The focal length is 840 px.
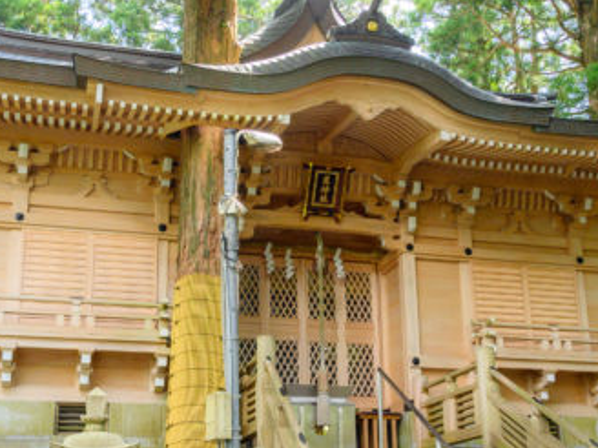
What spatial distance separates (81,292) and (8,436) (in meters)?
2.18

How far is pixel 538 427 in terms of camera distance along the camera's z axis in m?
8.98

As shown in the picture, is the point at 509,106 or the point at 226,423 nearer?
the point at 226,423

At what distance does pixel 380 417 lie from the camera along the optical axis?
1151 cm

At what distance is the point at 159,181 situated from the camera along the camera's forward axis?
11.7m

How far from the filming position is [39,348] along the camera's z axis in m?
10.5

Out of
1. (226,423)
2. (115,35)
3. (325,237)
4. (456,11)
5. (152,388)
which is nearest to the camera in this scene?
(226,423)

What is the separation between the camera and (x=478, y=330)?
12338 millimetres

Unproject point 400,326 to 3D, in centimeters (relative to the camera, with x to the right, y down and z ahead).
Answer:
(150, 153, 1247)

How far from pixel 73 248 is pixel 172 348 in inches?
86.1

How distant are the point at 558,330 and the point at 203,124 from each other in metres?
6.04

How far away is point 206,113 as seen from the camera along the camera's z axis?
34.6 feet

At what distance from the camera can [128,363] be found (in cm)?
1089

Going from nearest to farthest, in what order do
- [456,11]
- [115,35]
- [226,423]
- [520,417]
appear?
1. [226,423]
2. [520,417]
3. [456,11]
4. [115,35]

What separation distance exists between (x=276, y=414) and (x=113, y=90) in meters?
4.49

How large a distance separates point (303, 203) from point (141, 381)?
11.4ft

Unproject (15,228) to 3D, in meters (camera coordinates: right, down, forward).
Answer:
(-3.82, 0.07, 11.32)

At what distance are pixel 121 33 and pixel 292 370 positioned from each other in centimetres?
1631

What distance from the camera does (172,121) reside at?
10.6 meters

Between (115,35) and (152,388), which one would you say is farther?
(115,35)

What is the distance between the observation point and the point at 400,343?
1238cm

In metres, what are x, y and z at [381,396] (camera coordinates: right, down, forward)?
(1.21, 2.52, 12.20)
